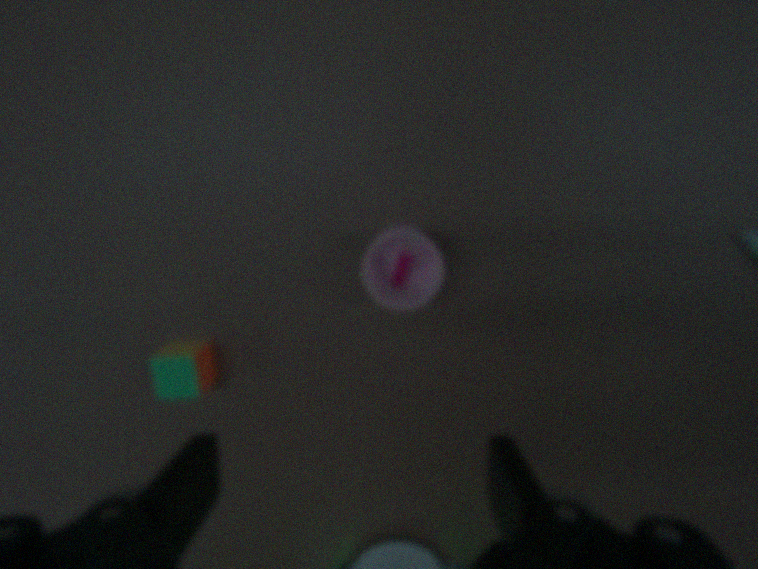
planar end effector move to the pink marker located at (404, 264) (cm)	right by 3.6; up by 5.7
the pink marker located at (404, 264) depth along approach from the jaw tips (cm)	39.2
